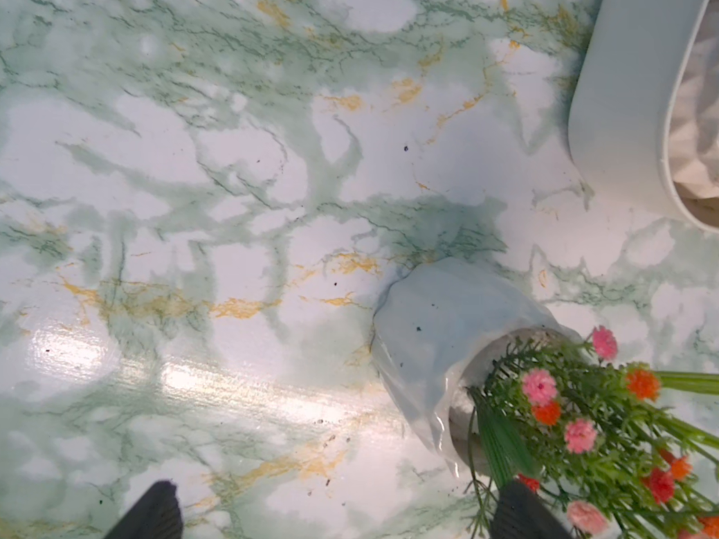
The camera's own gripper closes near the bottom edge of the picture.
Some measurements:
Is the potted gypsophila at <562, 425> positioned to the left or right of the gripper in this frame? right
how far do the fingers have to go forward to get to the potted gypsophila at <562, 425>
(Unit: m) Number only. 0.05
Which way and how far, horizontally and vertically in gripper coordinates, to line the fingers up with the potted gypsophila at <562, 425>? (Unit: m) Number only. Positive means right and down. (0.08, 0.03)
